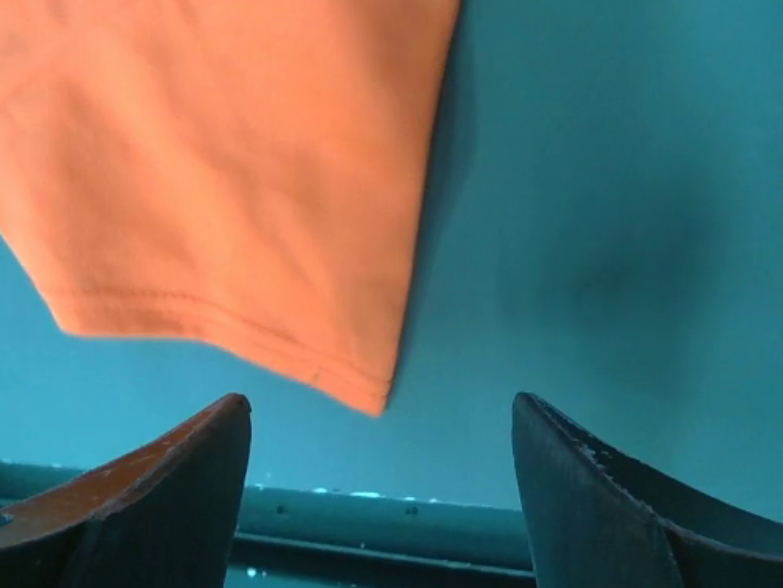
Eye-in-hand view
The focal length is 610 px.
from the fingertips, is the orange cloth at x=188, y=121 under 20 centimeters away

yes

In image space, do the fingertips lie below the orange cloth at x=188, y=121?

yes

